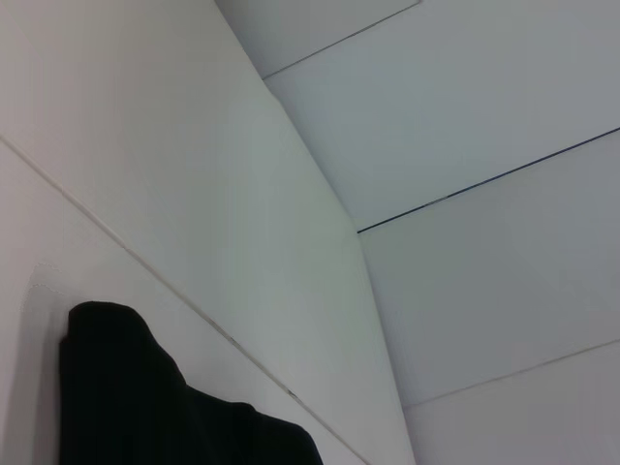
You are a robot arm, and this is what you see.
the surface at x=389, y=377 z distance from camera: 966 millimetres
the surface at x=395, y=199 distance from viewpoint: 1171 millimetres
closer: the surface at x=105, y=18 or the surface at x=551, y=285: the surface at x=105, y=18
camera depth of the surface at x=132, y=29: 530 millimetres
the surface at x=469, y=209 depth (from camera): 1123 millimetres
